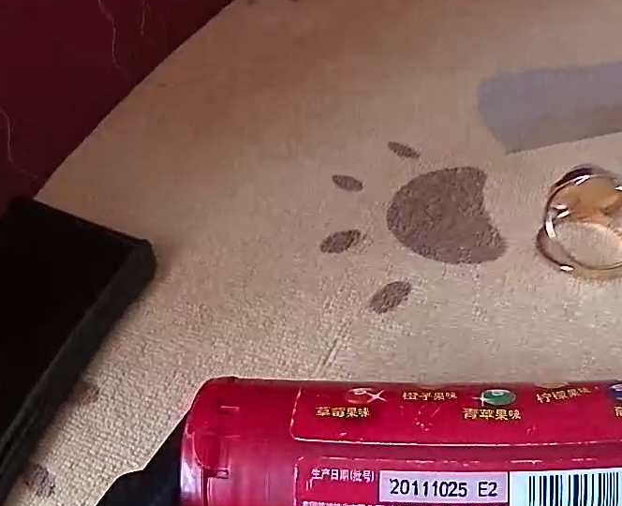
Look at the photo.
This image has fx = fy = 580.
From the camera, how far is the red tube located at column 443, row 475?

0.085 m

depth of the spot at pixel column 70, row 100

0.232 m

Guess how far the spot at pixel column 175, row 236 is from the lens.

0.185 m

camera distance: the spot at pixel column 213, row 406 less than the spot at pixel column 487, row 306? True or false?

True

